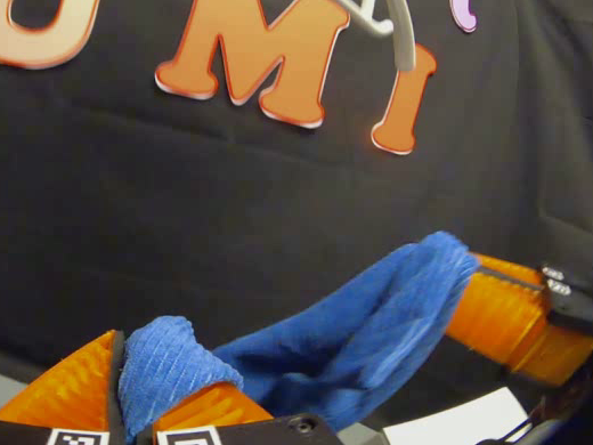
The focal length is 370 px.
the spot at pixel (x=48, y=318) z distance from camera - 59.1 cm.
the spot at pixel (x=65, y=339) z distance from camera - 62.4 cm.
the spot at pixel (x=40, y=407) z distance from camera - 7.0 cm.
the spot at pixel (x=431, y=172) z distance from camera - 76.4 cm.
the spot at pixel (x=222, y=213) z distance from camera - 61.4 cm.
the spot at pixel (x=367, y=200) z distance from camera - 72.0 cm.
